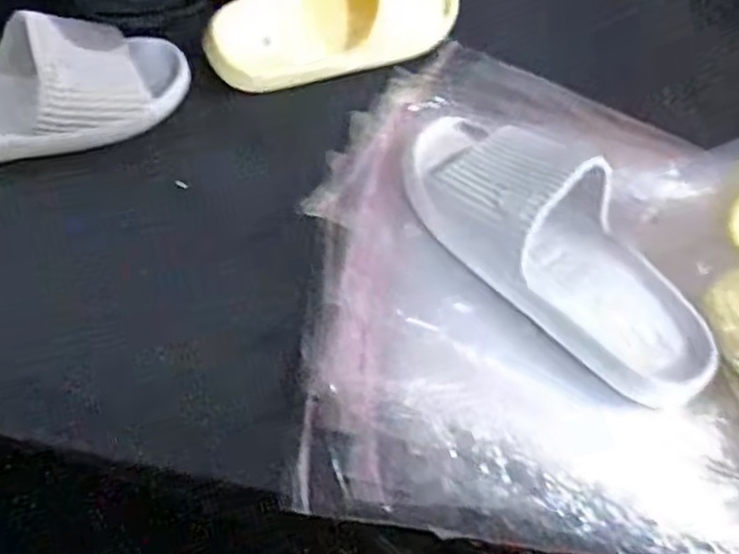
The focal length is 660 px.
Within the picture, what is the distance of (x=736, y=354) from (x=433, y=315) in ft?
0.656

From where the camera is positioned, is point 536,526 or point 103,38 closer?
point 536,526

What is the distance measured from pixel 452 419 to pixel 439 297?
9.1cm

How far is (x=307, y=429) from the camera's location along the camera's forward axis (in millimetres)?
408

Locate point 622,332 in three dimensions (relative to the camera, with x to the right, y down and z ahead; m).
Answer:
(0.169, 0.038, 0.475)

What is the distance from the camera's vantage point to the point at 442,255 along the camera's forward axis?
19.21 inches

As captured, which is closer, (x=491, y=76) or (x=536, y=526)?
(x=536, y=526)

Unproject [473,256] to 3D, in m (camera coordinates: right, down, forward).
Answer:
(0.072, -0.014, 0.480)

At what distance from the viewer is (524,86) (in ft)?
2.094

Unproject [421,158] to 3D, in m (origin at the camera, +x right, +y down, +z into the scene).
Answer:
(0.038, -0.090, 0.516)

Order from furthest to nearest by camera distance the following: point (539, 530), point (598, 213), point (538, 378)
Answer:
point (598, 213) → point (538, 378) → point (539, 530)

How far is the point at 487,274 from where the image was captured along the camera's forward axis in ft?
1.561

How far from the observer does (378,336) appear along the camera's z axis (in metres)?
0.423

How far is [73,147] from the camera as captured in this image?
1.673 ft

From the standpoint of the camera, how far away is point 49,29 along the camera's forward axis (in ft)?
1.597

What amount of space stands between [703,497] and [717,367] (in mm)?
87

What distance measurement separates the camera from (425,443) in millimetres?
403

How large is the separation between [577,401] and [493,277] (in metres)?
0.098

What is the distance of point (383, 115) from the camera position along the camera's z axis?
1.842ft

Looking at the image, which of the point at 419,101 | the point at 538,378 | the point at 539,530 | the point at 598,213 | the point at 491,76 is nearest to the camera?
the point at 539,530

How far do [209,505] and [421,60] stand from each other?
0.466 m

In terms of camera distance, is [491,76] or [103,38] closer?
[103,38]

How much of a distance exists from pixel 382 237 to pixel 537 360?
137mm
